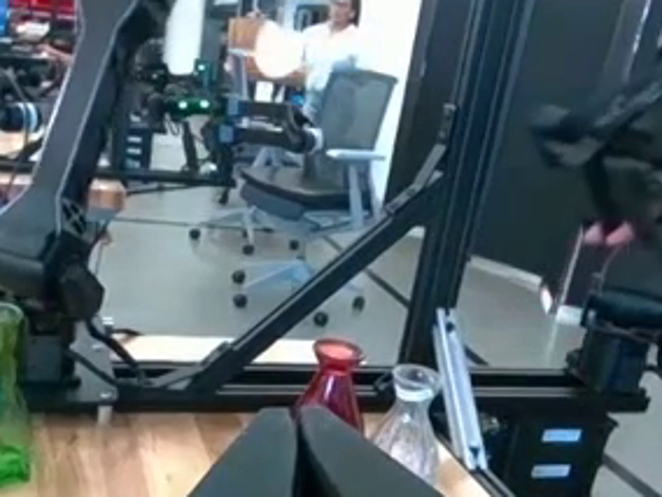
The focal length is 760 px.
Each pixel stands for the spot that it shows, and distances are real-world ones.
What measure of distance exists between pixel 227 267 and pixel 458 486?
332.5cm

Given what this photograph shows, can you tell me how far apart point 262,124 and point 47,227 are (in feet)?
4.180

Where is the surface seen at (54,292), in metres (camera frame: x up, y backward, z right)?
(-0.036, -0.597, -0.227)

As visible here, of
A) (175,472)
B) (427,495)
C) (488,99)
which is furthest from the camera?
(488,99)

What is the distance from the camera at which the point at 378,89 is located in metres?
3.673

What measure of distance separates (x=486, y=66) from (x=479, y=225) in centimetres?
13.9

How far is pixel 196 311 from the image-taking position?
3197 millimetres

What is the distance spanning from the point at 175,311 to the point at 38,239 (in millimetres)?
2615

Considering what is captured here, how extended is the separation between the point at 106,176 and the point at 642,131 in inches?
56.65

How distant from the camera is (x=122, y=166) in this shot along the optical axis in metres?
1.860

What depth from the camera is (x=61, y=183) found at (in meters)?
0.606

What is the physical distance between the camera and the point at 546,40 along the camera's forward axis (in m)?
4.065

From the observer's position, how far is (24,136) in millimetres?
1670

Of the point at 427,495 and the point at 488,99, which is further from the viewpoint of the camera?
the point at 488,99

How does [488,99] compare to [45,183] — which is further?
[488,99]

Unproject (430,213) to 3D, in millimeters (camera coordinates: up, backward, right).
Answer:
(30, -708, 87)

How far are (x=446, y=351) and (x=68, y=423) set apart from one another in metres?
0.350

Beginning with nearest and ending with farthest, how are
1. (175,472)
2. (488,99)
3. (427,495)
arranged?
(427,495)
(175,472)
(488,99)

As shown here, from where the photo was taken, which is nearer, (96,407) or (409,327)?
(96,407)

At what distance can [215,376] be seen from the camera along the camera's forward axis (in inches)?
27.10

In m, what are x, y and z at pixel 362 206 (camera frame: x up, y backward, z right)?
(0.186, -3.522, 0.130)

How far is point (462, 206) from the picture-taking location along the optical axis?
71.2 centimetres

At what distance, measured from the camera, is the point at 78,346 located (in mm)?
671
